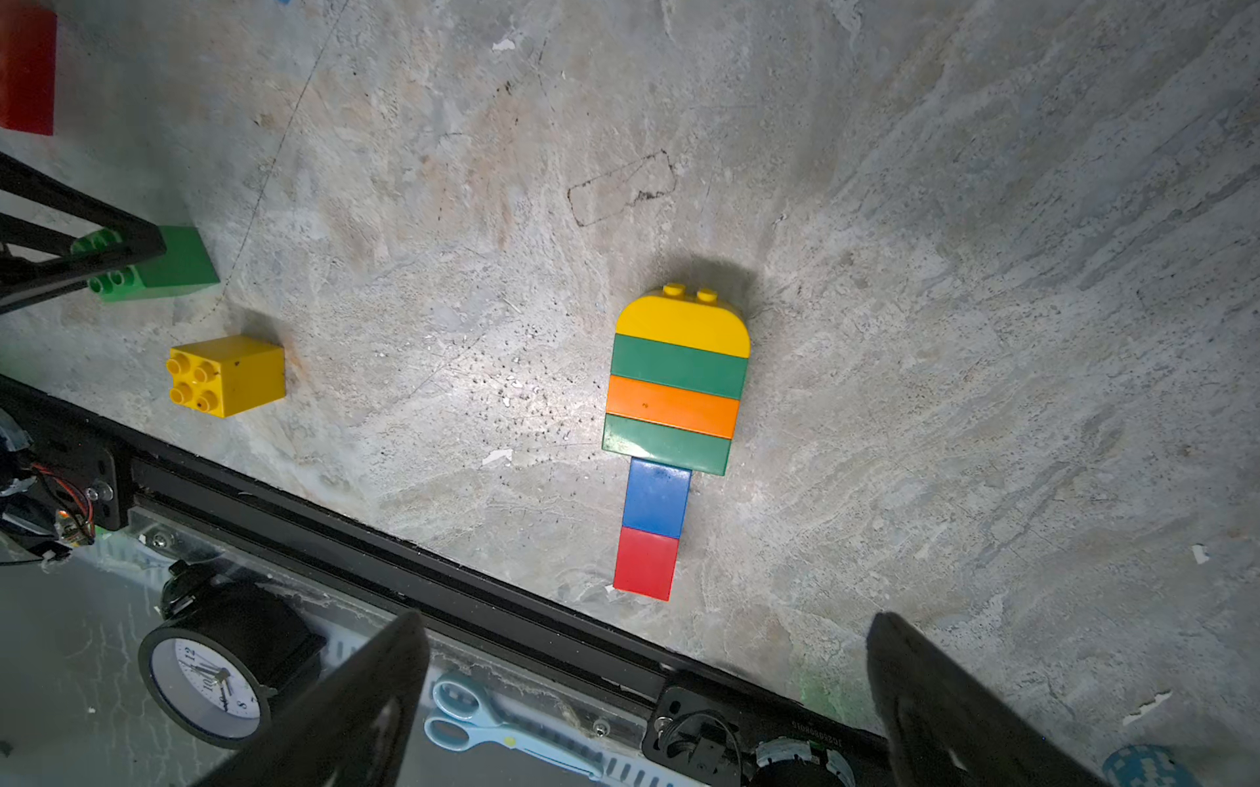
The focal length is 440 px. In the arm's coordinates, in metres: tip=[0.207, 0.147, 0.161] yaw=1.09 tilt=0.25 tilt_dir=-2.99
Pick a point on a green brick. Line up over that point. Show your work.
Green brick: at (178, 266)
Spot straight below the gripper: (683, 428)
Gap right in the image: about -0.296 m
Gap up in the image: about 0.071 m
Image right, in the arm's axes = (cos(yaw), sin(yaw)) = (cos(1.09), sin(1.09)) = (0.462, 0.887)
Image up, in the arm's axes = (-sin(yaw), cos(yaw)) = (-0.887, 0.462)
Move = gap right * image right + gap up * image up = -0.296 * (0.462, 0.887) + 0.071 * (-0.887, 0.462) = (-0.200, -0.230) m
Target = tip + move = (0.207, 0.147) + (-0.200, -0.230) = (0.007, -0.083) m
Distance to move = sqrt((-0.200)^2 + (-0.230)^2) = 0.305 m
Lined up before moving (within 0.02 m)? 0.305 >= 0.02, so no
